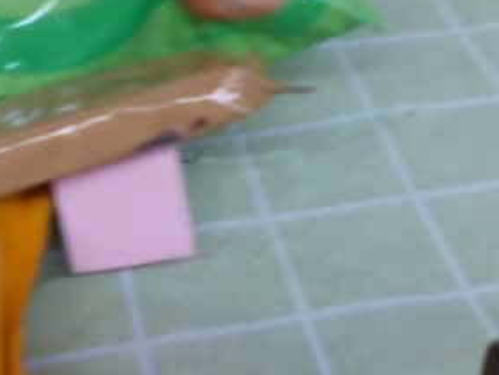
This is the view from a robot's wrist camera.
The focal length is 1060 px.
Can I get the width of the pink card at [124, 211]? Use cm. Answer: Approximately 3.8 centimetres
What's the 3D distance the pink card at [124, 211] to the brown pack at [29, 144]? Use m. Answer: Approximately 0.037 metres
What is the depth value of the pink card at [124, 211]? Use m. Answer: Approximately 0.297 metres
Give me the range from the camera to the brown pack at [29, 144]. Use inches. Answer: Approximately 11.0 inches
